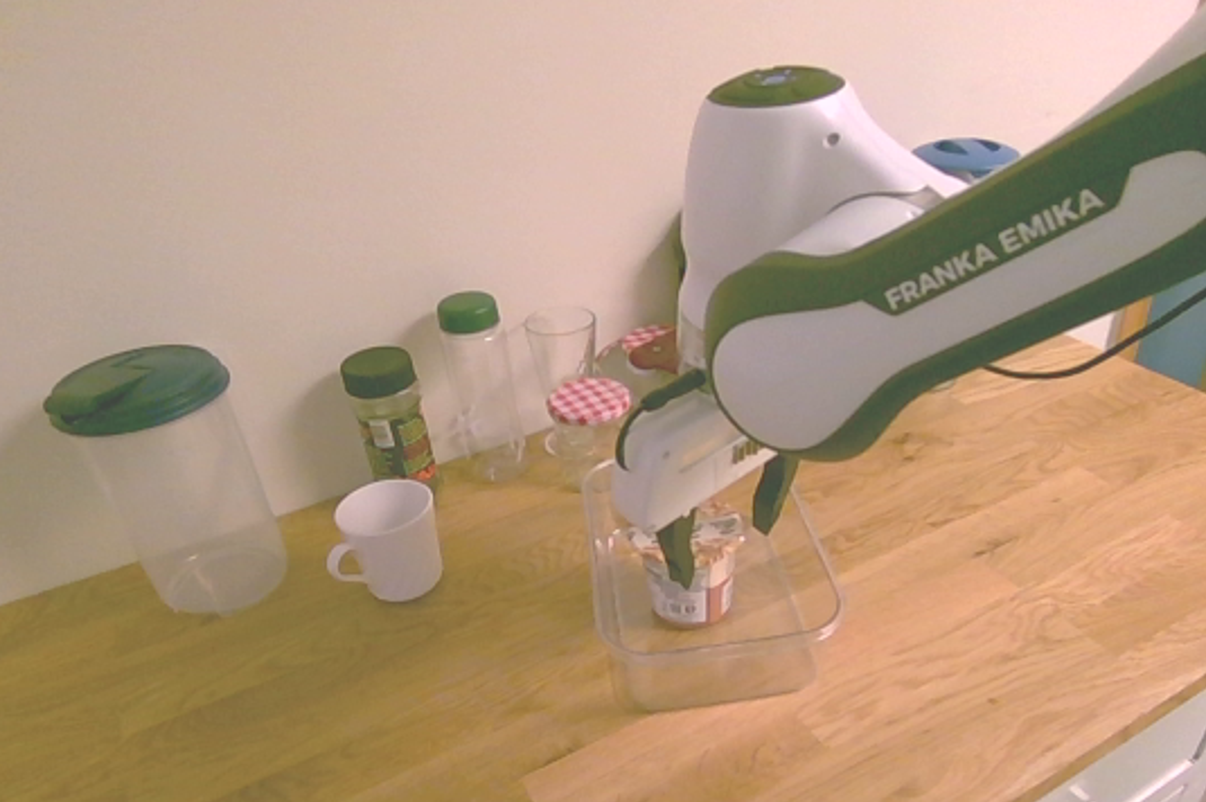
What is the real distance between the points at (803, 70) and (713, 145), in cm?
6.3
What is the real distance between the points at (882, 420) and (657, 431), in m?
0.176
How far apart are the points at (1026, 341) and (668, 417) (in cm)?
24.2
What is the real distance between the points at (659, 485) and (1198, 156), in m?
0.332
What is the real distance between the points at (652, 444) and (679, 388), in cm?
3.7
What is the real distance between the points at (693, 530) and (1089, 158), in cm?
37.3
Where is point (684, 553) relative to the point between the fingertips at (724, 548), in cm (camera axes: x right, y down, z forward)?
-3.3, 0.2, -6.2
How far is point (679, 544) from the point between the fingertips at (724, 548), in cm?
7.5
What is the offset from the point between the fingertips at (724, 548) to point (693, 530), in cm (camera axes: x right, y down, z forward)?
-2.7, -1.4, -7.4
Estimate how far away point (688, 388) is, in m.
0.536
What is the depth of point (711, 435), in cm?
56.3
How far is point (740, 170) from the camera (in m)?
0.444
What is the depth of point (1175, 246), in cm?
29.2
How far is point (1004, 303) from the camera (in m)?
0.329
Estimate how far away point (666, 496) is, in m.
0.561
